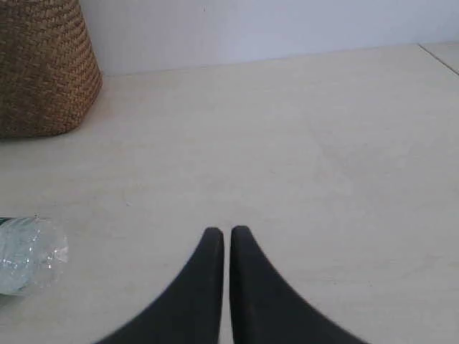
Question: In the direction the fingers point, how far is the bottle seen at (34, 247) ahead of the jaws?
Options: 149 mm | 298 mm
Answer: 149 mm

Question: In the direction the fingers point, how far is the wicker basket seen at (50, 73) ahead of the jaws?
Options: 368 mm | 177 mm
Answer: 368 mm

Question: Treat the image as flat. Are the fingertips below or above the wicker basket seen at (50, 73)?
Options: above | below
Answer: below

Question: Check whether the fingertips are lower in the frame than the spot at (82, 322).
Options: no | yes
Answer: no

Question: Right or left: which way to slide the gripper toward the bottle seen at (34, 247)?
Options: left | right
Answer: left

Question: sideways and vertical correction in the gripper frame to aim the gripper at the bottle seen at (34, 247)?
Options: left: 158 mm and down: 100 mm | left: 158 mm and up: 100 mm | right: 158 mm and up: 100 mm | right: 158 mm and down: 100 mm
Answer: left: 158 mm and down: 100 mm

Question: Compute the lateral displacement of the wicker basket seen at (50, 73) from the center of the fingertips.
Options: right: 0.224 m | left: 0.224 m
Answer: left: 0.224 m

